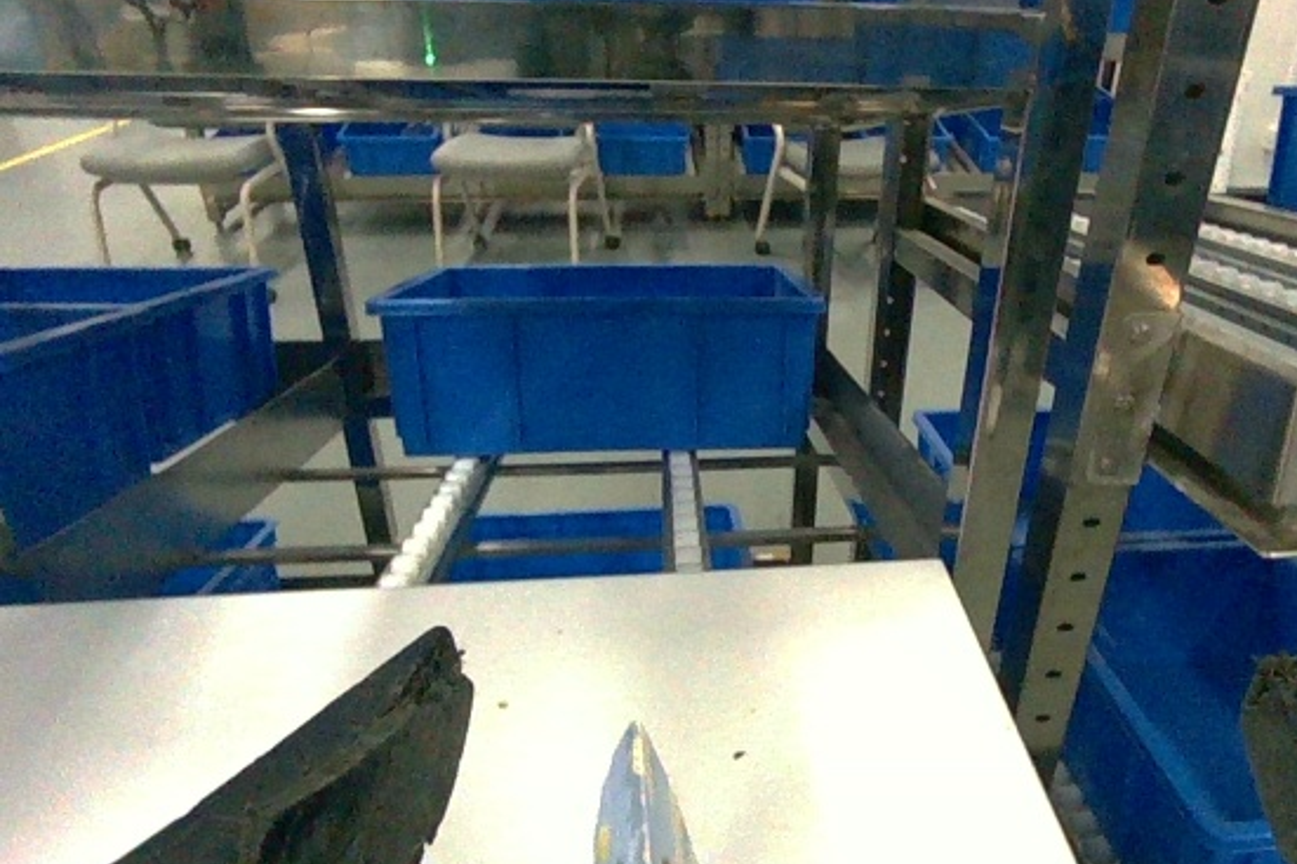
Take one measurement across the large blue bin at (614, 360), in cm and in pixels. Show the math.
Real size ≈ 44.8 cm
Edge pixels: (389, 360), (813, 360)
Apparent size = 813 - 389 = 424 px
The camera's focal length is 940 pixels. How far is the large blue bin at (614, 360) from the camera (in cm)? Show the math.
Depth = focal length * real size / apparent size = 940 * 44.8 / 424 = 99.3 cm
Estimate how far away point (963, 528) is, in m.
0.631
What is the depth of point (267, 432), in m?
1.027
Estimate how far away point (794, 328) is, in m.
1.009
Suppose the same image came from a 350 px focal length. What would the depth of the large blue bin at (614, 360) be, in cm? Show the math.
Depth = focal length * real size / apparent size = 350 * 44.8 / 424 = 37.0 cm
